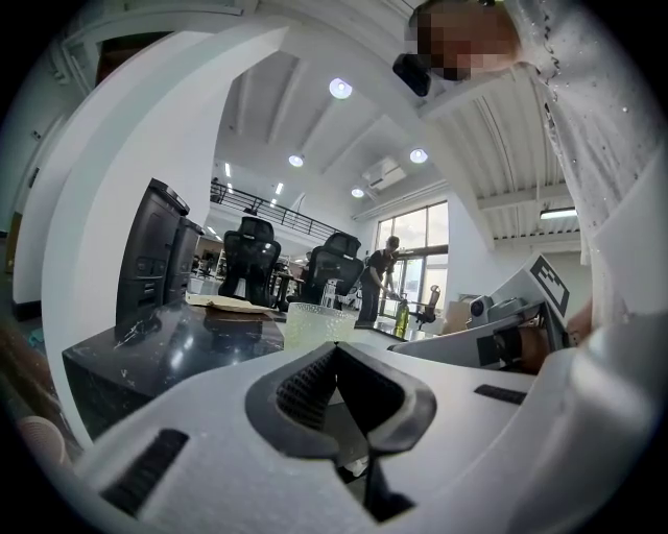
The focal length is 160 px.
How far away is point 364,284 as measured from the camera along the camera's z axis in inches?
76.12

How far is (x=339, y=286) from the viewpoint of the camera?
130.2 cm
